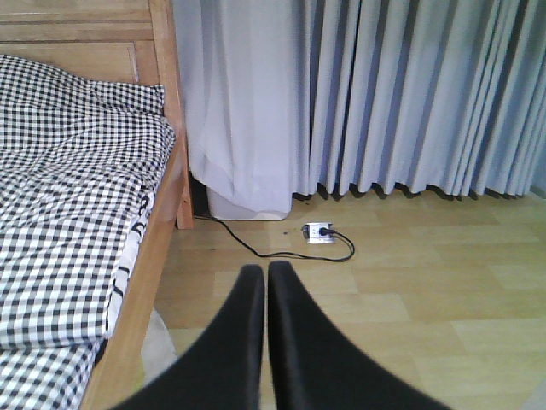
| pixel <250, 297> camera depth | 10 cm. |
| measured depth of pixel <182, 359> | 7 cm. |
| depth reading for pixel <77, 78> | 139 cm. |
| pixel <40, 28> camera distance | 134 cm. |
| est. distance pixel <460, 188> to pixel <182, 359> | 205 cm. |
